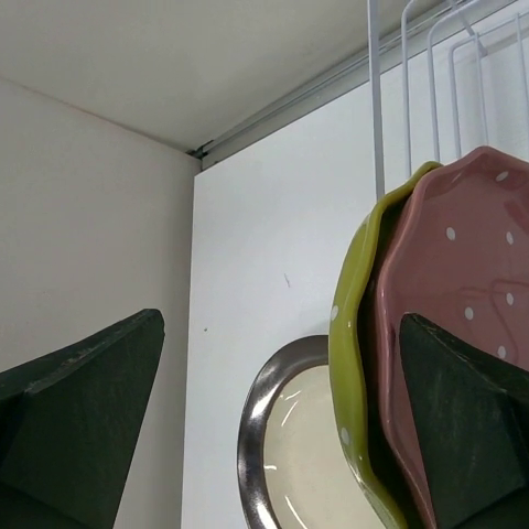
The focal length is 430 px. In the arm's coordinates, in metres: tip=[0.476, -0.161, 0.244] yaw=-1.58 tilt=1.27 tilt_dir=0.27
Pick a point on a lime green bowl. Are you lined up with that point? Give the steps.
Lime green bowl: at (348, 390)
Going straight down, the gripper lands at: (326, 329)
Gap right in the image ≈ 0.010 m
Gap up in the image ≈ -0.024 m
Image right, in the arm's axes = (cos(yaw), sin(yaw)) = (cos(-1.58), sin(-1.58)) = (-0.009, -1.000)
Image up, in the arm's axes = (-sin(yaw), cos(yaw)) = (1.000, -0.009)
Move = gap right × image right + gap up × image up = 0.010 × (-0.009, -1.000) + (-0.024) × (1.000, -0.009) = (-0.024, -0.010) m
New position = tip + move = (0.476, -0.161) + (-0.024, -0.010) = (0.452, -0.171) m
Distance to move = √((-0.024)² + (-0.010)²) = 0.026 m
Lined up (within 0.02 m)? 0.026 ≥ 0.02, so no
